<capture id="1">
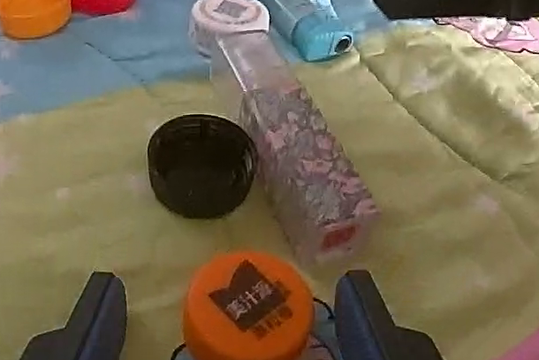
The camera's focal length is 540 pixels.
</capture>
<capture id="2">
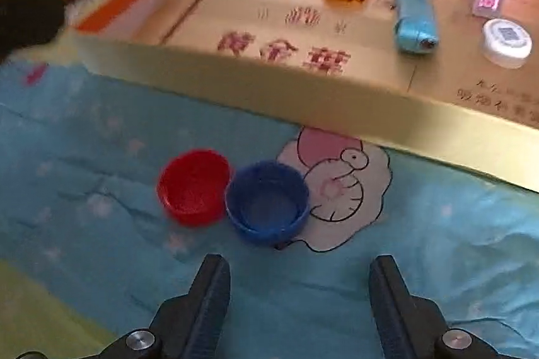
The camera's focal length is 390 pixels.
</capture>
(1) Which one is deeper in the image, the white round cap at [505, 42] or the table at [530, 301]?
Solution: white round cap
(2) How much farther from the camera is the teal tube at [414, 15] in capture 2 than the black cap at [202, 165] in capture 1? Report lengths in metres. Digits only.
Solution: 0.043
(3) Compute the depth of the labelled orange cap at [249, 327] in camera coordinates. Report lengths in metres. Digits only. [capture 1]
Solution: 0.112
